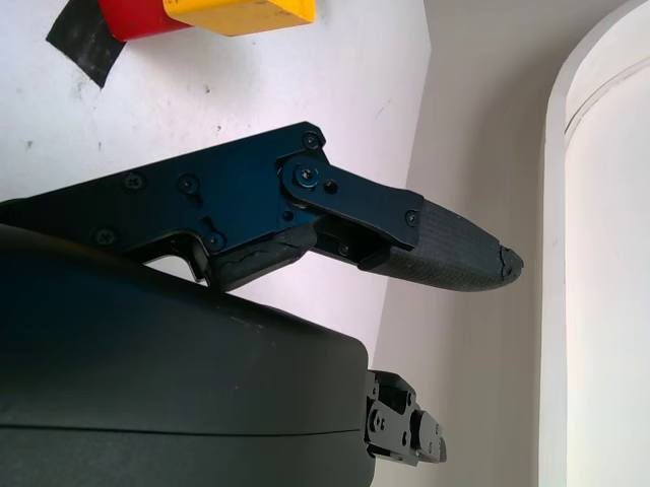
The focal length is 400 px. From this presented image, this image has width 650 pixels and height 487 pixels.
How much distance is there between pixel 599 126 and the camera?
0.822 meters

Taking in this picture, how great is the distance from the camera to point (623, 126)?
0.796 m

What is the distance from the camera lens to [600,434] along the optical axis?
0.585 meters

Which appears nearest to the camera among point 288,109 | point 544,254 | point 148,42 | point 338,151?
point 148,42

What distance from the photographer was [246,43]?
30.1 centimetres

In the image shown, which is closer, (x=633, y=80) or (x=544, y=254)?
(x=544, y=254)

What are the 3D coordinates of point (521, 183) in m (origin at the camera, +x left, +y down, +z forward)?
(-0.394, -0.130, 0.834)

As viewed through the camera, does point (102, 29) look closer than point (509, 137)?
Yes

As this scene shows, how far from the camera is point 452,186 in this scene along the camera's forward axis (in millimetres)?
862

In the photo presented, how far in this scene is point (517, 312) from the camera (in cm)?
70.5

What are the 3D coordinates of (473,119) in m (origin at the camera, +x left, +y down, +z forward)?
(-0.320, -0.288, 0.909)

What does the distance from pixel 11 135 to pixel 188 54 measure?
12.0cm

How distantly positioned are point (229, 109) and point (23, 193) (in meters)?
0.153

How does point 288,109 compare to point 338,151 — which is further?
point 338,151

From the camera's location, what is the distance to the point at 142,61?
0.217 m

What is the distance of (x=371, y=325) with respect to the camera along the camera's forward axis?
62.8 cm

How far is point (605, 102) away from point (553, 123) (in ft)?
0.712

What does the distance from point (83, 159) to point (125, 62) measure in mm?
58

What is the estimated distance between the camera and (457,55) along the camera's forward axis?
98.2 cm

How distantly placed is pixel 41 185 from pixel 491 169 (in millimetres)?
840

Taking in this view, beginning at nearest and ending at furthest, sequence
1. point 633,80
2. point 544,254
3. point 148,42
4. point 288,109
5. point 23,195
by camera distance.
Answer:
point 23,195 < point 148,42 < point 288,109 < point 544,254 < point 633,80

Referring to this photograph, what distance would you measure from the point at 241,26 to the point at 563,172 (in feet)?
2.194

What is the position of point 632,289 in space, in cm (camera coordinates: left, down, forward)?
(-49.0, 7.4, 64.9)
